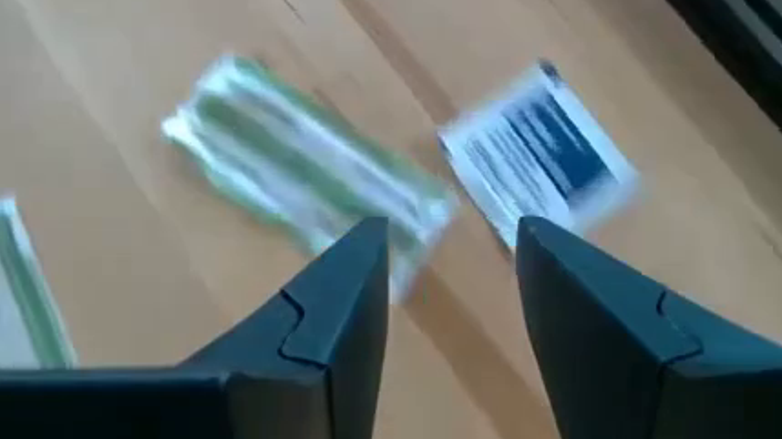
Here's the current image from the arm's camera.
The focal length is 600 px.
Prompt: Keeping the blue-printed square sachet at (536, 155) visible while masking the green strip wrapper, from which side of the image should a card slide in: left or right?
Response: left

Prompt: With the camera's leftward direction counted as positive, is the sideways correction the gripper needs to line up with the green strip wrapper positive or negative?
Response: positive

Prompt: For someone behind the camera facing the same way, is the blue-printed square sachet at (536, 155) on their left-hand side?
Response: no

